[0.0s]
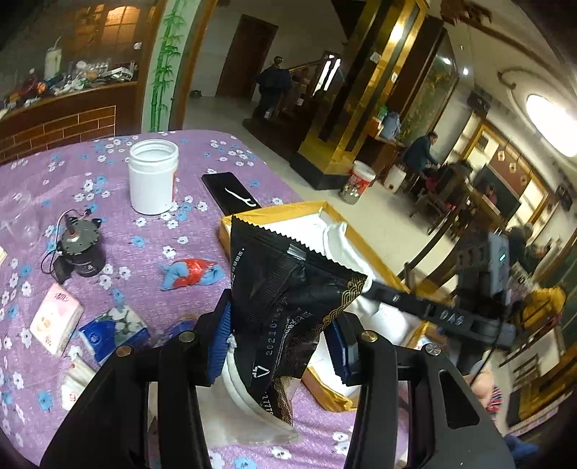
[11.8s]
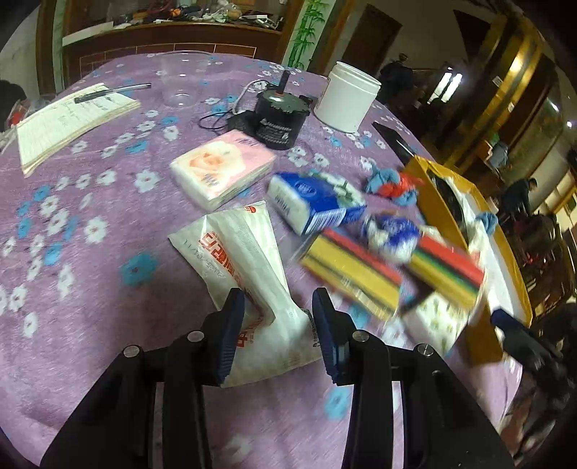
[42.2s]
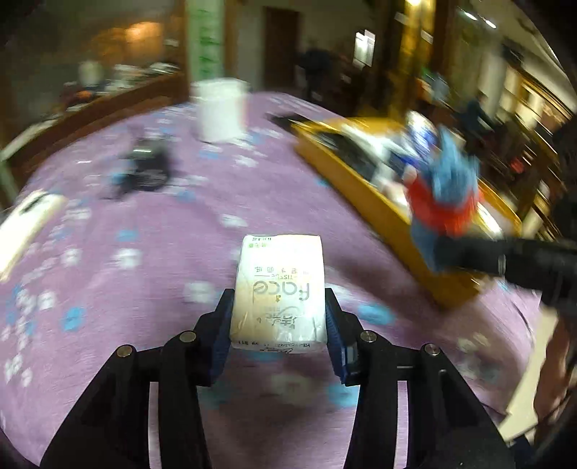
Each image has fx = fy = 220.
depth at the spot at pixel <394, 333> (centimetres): 14
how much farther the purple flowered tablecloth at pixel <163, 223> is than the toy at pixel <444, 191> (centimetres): 13
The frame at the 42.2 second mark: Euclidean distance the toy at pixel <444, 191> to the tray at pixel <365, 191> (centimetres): 13
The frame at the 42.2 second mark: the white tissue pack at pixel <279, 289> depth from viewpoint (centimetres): 11
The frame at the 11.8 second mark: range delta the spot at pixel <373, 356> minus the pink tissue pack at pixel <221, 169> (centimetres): -10
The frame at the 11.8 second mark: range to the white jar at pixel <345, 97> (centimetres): 28
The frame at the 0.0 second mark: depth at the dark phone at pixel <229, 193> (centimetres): 42
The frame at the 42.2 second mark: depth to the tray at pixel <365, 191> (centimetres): 21
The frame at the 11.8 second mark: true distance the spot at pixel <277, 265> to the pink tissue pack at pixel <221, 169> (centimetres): 9
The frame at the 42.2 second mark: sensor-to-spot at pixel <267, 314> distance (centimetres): 10
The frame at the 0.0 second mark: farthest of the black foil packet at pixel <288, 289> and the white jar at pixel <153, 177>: white jar
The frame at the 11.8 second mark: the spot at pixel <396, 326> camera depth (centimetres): 16
